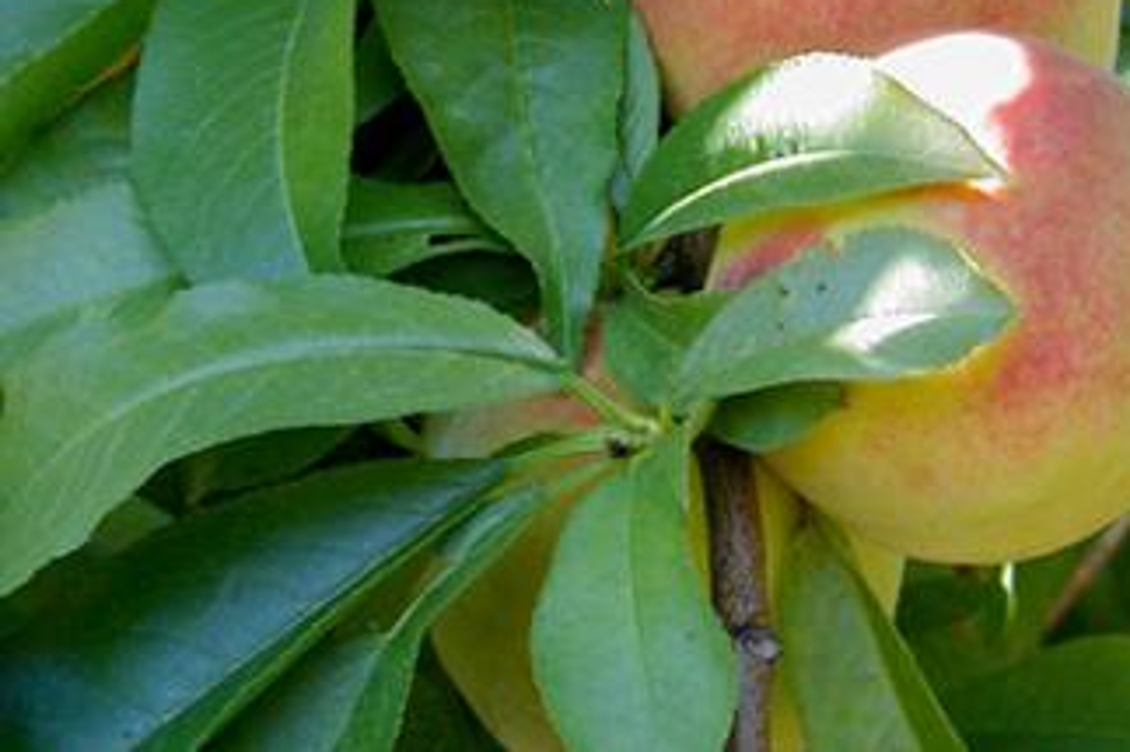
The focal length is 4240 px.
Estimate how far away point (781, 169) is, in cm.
58.8
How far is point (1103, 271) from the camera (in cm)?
57.6
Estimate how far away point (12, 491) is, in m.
0.570
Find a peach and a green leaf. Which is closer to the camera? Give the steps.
Peach: at (1065, 334), depth ~ 57.2 cm
Green leaf: at (509, 75), depth ~ 63.5 cm
Depths: 57.2 < 63.5
Answer: peach
